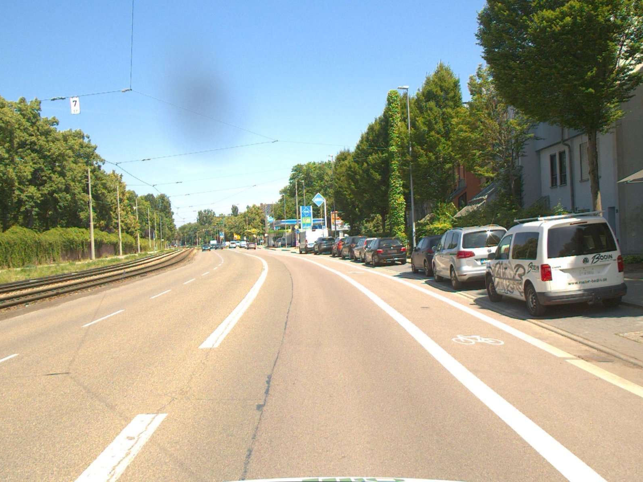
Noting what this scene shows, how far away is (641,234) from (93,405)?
22.7 m

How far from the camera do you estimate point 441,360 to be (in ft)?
27.8

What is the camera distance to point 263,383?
710 cm

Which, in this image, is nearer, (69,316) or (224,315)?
(224,315)

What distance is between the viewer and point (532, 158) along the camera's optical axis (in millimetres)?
32718

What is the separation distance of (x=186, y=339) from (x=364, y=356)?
10.6ft

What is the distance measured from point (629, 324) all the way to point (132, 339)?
27.5 feet

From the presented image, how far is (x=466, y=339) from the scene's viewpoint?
1031cm

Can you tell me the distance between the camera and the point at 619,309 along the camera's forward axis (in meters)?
12.5

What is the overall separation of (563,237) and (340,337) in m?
6.35

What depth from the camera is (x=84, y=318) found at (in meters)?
15.2

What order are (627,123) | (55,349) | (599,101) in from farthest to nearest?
(627,123), (599,101), (55,349)

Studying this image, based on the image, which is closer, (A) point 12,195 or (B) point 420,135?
(B) point 420,135

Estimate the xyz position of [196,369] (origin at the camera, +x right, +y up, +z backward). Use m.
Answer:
(-1.52, -1.49, -7.89)

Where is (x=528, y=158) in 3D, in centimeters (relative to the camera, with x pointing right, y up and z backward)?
(1041, 397, -3272)

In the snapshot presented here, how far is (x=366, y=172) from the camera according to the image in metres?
50.6

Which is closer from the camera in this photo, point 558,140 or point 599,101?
point 599,101

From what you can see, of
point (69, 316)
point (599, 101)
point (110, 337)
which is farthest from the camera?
point (599, 101)

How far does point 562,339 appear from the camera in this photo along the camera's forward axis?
410 inches

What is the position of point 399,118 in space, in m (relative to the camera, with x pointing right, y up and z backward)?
(5.93, 8.90, -49.47)

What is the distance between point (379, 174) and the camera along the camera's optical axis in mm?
50208

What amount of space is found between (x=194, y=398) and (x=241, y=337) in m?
3.78

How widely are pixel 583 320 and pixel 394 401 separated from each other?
22.3 feet
